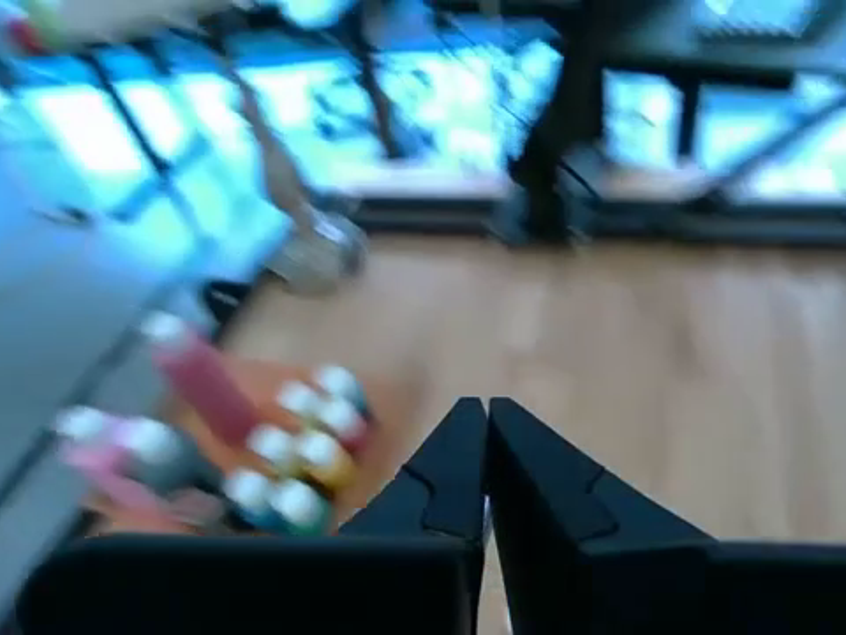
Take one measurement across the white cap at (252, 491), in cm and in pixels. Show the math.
Physical span ≈ 3.6 cm
Edges: (225, 484), (268, 495)
Apparent span = √((268 − 225)² + (495 − 484)²) = 44 px
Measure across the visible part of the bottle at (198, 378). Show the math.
Physical span ≈ 5.0 cm
Edges: (180, 396), (220, 359)
Apparent span = √((220 − 180)² + (396 − 359)²) = 54 px
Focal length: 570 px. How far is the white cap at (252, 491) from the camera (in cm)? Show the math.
Depth = focal length × physical span ÷ apparent span = 570 × 3.6 ÷ 44 = 46.6 cm
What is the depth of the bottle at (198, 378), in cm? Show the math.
Depth = focal length × physical span ÷ apparent span = 570 × 5.0 ÷ 54 = 52.8 cm
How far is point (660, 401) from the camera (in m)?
0.542
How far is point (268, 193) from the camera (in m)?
0.697
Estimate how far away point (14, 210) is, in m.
3.122
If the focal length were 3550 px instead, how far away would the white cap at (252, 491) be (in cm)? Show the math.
Depth = focal length × physical span ÷ apparent span = 3550 × 3.6 ÷ 44 = 290.5 cm
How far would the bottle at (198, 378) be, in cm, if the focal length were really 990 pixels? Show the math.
Depth = focal length × physical span ÷ apparent span = 990 × 5.0 ÷ 54 = 91.7 cm
